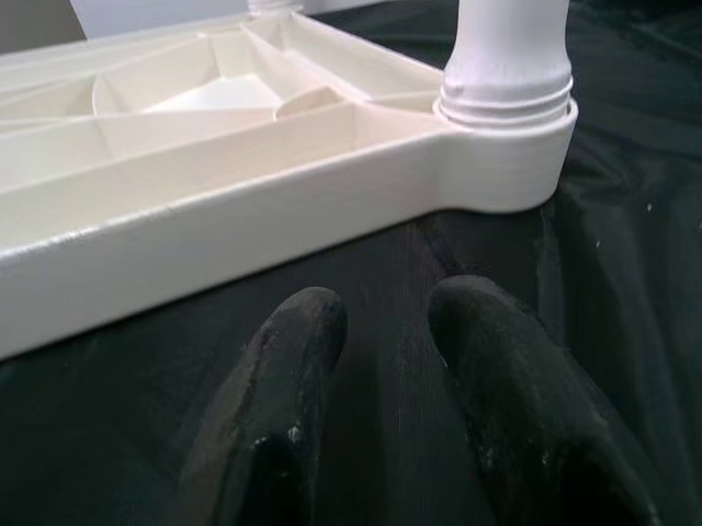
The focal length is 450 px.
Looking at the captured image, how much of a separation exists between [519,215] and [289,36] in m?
0.256

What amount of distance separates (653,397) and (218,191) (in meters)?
0.122

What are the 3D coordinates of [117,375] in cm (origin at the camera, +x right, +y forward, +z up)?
(-6.8, 12.8, -3.4)

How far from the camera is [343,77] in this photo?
0.270 meters

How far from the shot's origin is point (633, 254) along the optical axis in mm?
143

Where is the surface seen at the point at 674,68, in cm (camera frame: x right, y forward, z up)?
(20.4, 27.7, 12.0)

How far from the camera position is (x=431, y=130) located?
5.86 inches

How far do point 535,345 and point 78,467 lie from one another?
0.357 feet

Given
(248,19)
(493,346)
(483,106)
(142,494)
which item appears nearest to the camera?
(493,346)

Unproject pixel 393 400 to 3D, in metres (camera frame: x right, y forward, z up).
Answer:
(0.011, 0.109, -0.035)

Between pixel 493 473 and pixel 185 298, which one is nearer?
pixel 493 473

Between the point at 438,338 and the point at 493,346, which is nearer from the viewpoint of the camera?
the point at 493,346

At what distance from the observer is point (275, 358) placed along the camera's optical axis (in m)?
0.067

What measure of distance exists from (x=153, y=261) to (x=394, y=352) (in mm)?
75

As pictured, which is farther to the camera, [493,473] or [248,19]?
[248,19]

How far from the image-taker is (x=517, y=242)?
0.154 meters

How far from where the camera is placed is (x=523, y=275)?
14.1cm

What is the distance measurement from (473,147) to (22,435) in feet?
0.509

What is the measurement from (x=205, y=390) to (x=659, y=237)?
0.153 meters

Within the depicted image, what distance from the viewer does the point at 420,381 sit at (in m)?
0.112

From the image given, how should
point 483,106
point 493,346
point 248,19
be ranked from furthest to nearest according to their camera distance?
point 248,19, point 483,106, point 493,346

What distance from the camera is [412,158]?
14.5 cm

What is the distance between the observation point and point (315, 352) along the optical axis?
0.071 meters
